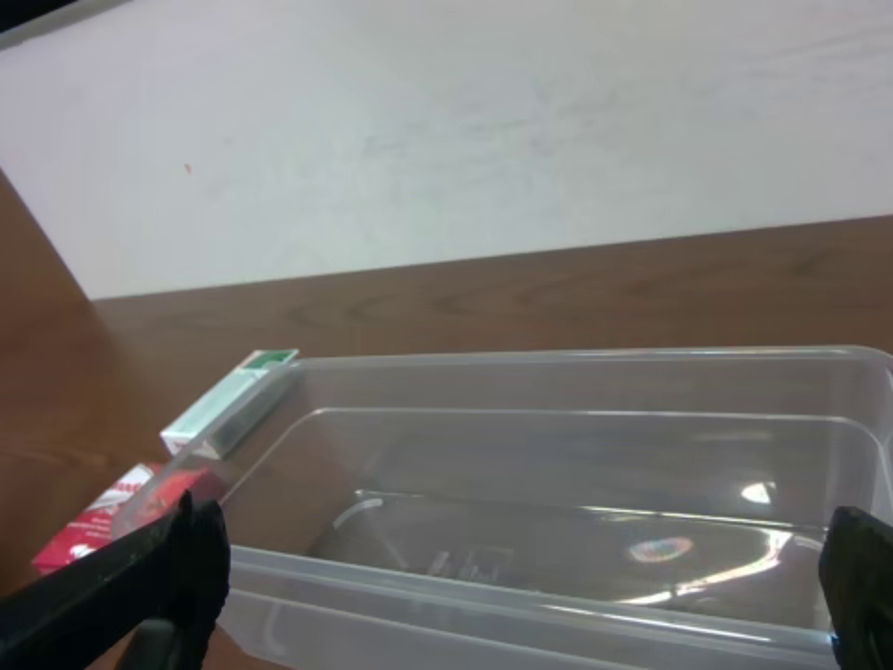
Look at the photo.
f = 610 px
The separation between the fingertips and the container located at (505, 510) measures 255 mm.
